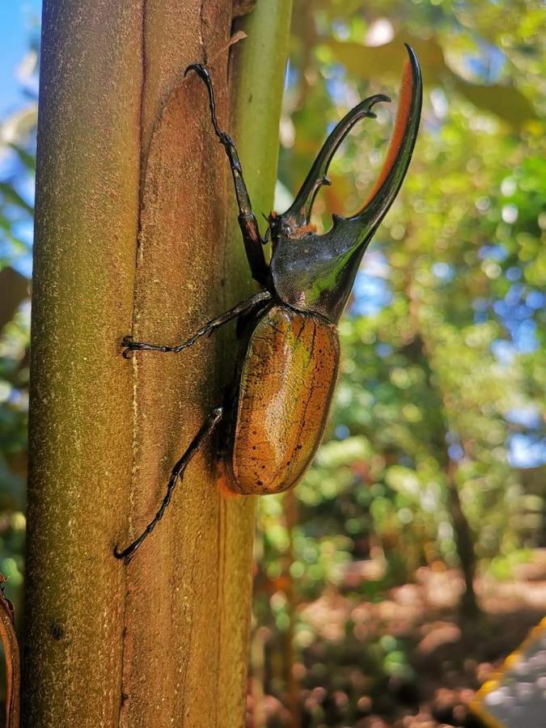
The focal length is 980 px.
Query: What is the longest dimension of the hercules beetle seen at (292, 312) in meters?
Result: 0.170 m
